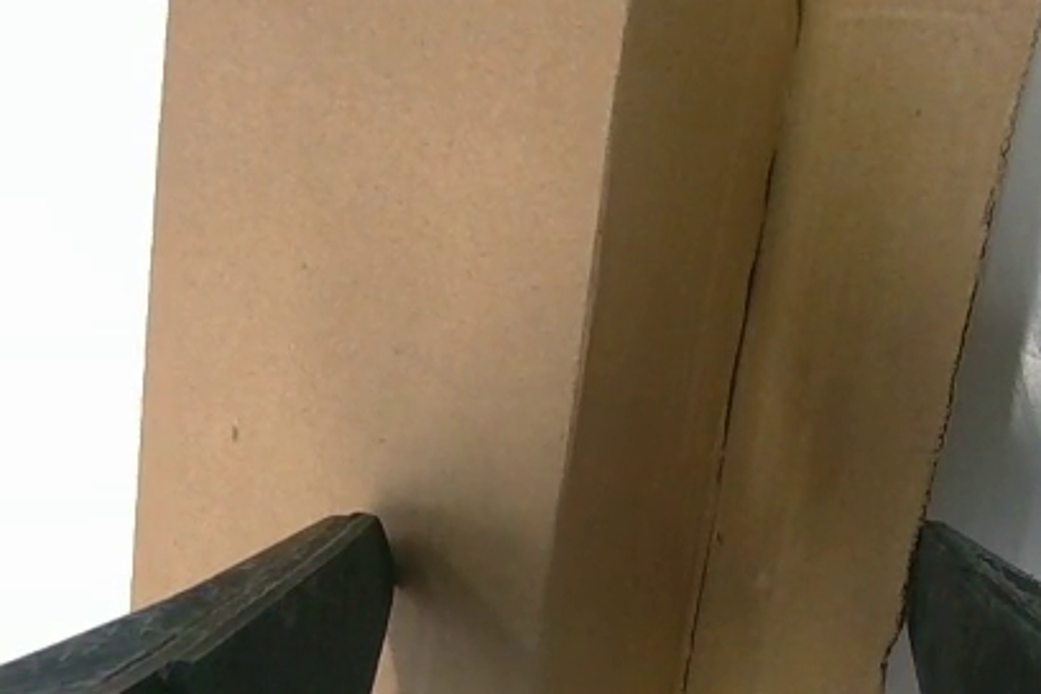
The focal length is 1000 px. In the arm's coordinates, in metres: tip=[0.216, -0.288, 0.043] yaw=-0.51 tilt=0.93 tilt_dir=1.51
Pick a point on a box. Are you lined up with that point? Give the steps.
Box: pixel (463, 315)
Spot straight below the gripper: (634, 529)
Offset right in the image ≈ -0.014 m
Offset up in the image ≈ 0.031 m
Image right, in the arm's axes = (cos(yaw), sin(yaw)) = (cos(-0.51), sin(-0.51)) = (0.873, -0.488)
Image up, in the arm's axes = (-sin(yaw), cos(yaw)) = (0.488, 0.873)
Move = offset right × image right + offset up × image up = -0.014 × (0.873, -0.488) + 0.031 × (0.488, 0.873) = (0.003, 0.034) m
Goal = tip + move = (0.216, -0.288) + (0.003, 0.034) = (0.219, -0.254) m
Distance to move = √(0.003² + 0.034²) = 0.034 m
Lined up (within 0.02 m)? 0.034 ≥ 0.02, so no
